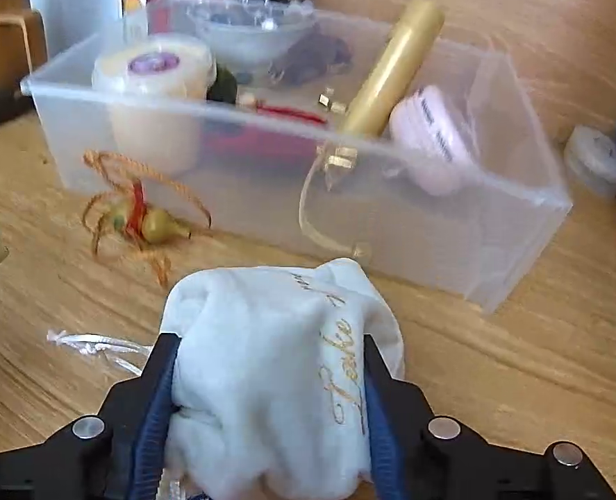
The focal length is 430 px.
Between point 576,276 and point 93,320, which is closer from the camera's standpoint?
point 93,320

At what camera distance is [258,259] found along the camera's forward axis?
20.9 cm

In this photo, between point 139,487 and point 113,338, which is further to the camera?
point 113,338

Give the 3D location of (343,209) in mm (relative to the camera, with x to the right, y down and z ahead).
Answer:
(15, -17, 182)

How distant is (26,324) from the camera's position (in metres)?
0.163

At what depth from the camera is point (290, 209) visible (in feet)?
0.628

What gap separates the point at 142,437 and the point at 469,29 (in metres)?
0.369

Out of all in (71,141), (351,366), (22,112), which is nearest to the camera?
(351,366)

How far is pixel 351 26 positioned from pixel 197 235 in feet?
0.574

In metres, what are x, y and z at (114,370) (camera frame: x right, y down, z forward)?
(-0.078, 0.050, 0.159)

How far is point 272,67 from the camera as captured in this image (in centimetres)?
30.4

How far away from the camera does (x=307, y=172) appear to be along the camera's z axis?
0.171m

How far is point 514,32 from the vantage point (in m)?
0.298

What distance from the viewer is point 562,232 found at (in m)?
0.258

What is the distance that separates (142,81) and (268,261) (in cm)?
10.9

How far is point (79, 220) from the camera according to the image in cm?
20.9

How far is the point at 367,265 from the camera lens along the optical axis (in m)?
0.209

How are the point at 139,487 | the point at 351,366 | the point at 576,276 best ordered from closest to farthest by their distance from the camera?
the point at 139,487
the point at 351,366
the point at 576,276

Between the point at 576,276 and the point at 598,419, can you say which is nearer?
the point at 598,419

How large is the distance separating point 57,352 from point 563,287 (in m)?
0.269

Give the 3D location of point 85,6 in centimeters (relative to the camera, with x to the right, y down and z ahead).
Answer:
(-18.2, -20.7, 28.4)

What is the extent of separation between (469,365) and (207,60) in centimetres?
20.2

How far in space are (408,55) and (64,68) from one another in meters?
0.192
